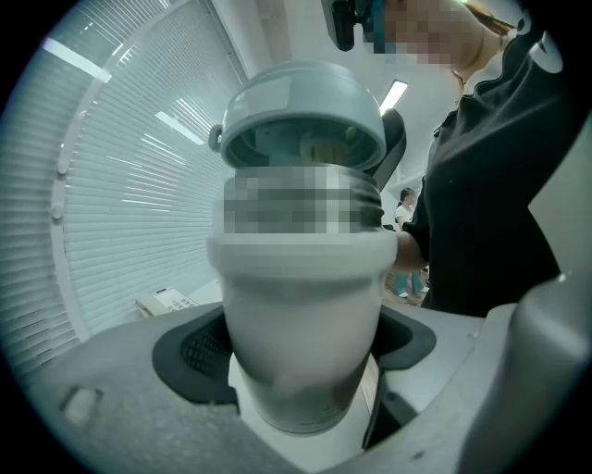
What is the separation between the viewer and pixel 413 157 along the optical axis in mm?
2520

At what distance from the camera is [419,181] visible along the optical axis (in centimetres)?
228.8

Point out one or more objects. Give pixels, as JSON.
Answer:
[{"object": "white bottle", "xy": [301, 316]}]
